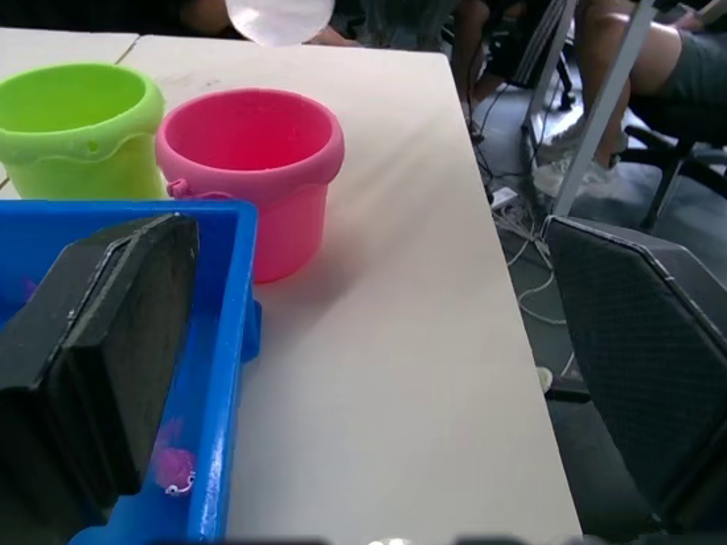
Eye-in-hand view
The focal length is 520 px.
Q1. Next: the point at 147,417 or the point at 198,474, which is closer to the camera?
A1. the point at 147,417

Q2. Which lies at a shorter distance from the camera: the point at 327,139 or the point at 596,368?
A2. the point at 596,368

Q3. Depth reading at the point at 107,77? Give it in meters.
A3. about 0.335 metres

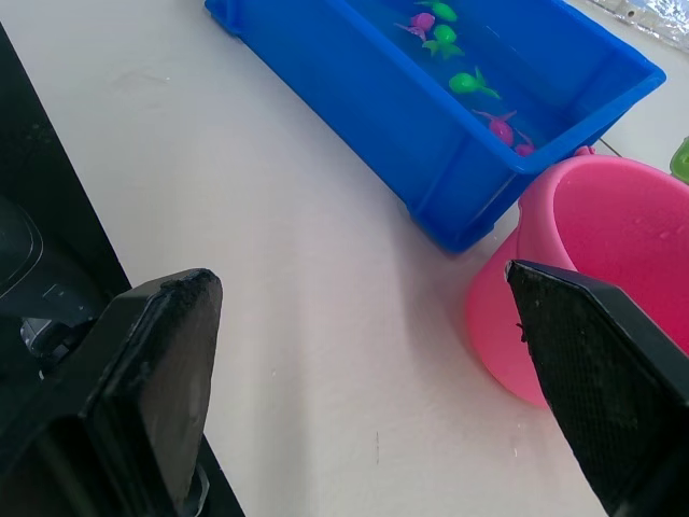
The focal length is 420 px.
Q4. Next: the point at 426,109 or the point at 230,75, which is closer to the camera?
A4. the point at 426,109

Q5. Which lies at a shorter distance from the camera: the point at 468,381 or the point at 199,326?
A5. the point at 199,326

Q6. Depth reading at the point at 289,397? Give it in meters.
A6. about 0.201 metres

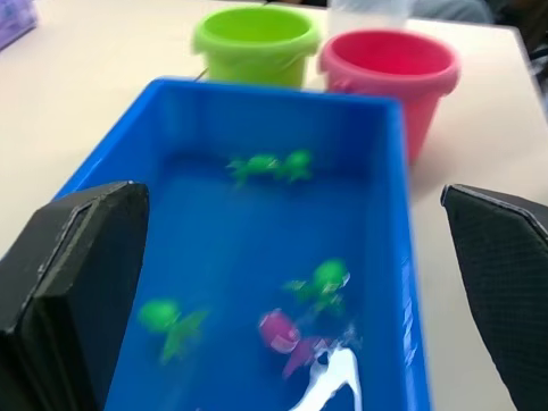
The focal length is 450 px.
Q7. Next: the point at 313,300 or the point at 367,129, which is closer to the camera?
A7. the point at 313,300

Q8. Which lies at a shorter distance from the camera: the point at 297,359 or the point at 192,148?
A8. the point at 297,359

Q9. Depth reading at the point at 488,249? Give it in meters.
A9. about 0.081 metres

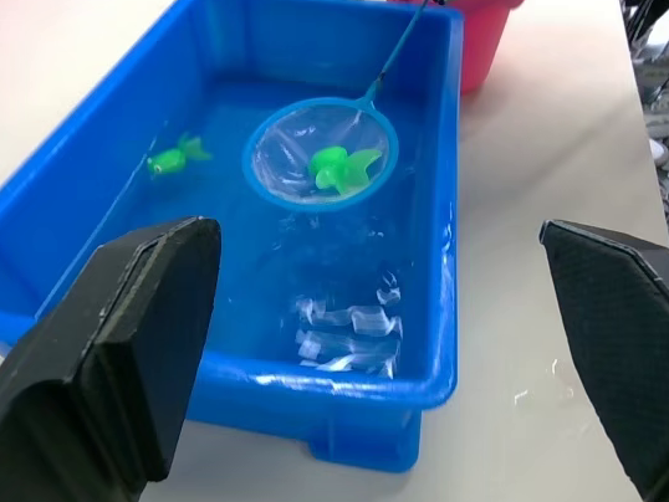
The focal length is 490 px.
Q10. Next: the point at 643,303 or the point at 353,235, which is closer to the camera?
A10. the point at 643,303

Q11. Which lies at a shorter distance from the camera: the point at 525,408 or the point at 225,14?
A11. the point at 525,408

Q12. Depth reading at the point at 90,127? Give it in meters.
A12. about 0.233 metres

